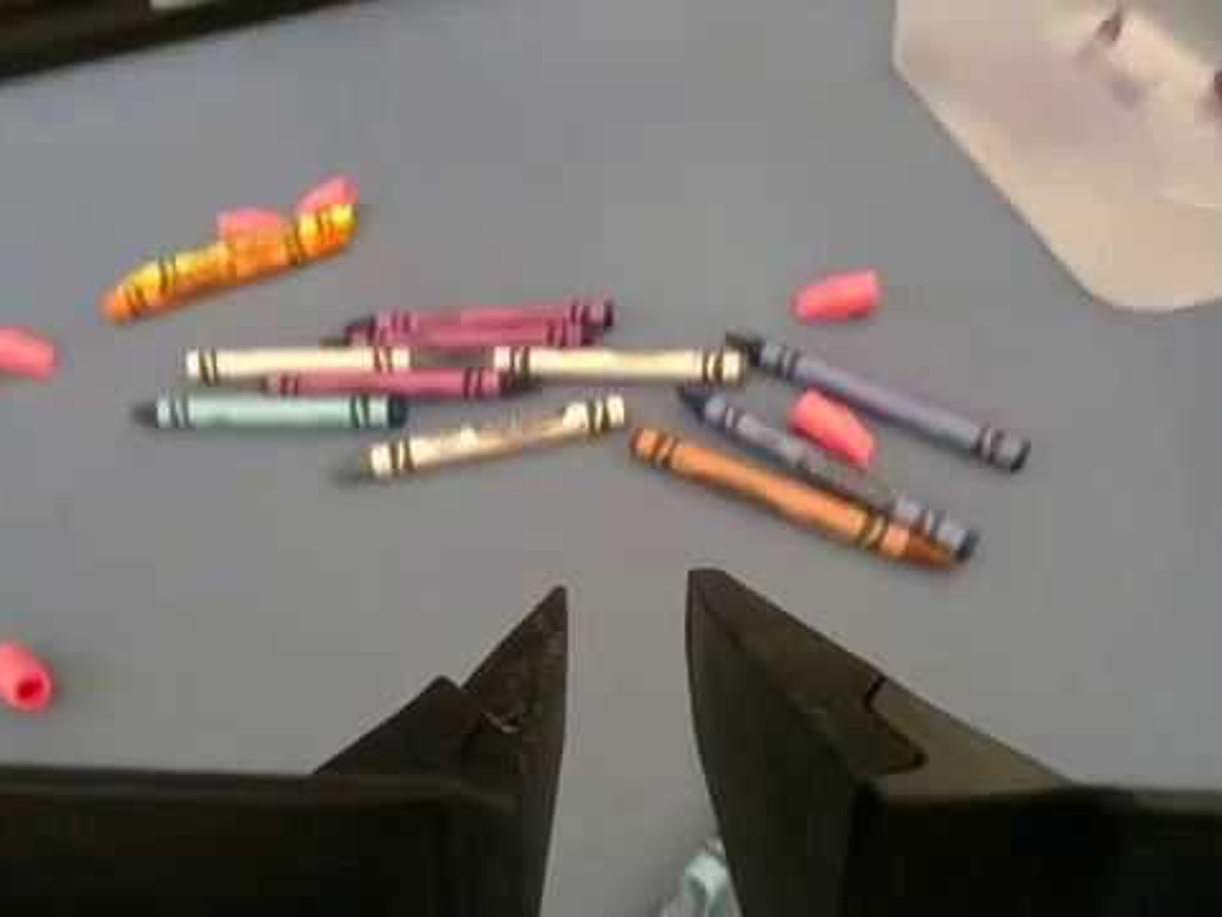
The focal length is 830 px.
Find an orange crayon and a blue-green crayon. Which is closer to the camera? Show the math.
Orange crayon: at (803, 505), depth ≈ 22.3 cm
Blue-green crayon: at (184, 411), depth ≈ 26.7 cm
Depths: 22.3 < 26.7
Closer: orange crayon
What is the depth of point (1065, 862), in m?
0.04
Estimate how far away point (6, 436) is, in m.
0.28
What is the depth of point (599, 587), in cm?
22.3
